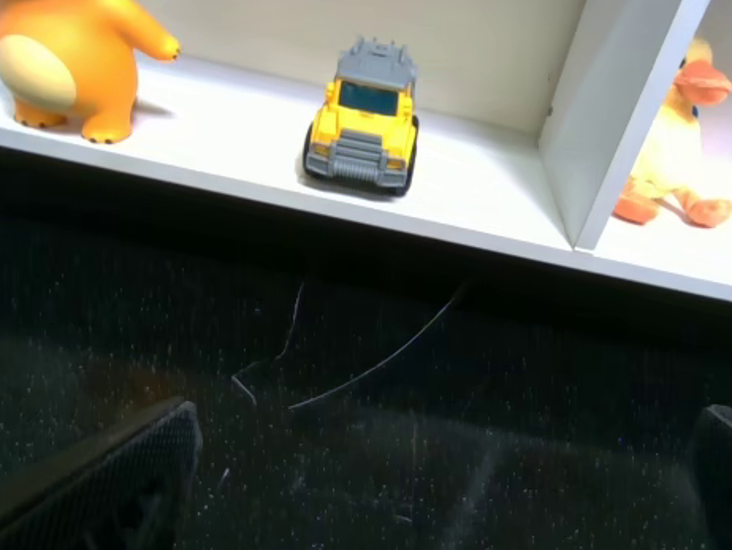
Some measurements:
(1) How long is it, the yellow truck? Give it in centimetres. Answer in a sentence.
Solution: The longest side of the yellow truck is approximately 7.8 cm.
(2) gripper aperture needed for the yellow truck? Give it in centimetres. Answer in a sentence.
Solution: The width across the yellow truck works out to 5.3 cm.
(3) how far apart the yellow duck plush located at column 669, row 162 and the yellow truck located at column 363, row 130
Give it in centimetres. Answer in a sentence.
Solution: The distance from the yellow duck plush located at column 669, row 162 to the yellow truck located at column 363, row 130 is 21.5 cm.
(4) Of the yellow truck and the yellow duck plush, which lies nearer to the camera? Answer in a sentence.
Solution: Weighing the yellow truck against the yellow duck plush for camera distance, the nearer is the yellow truck.
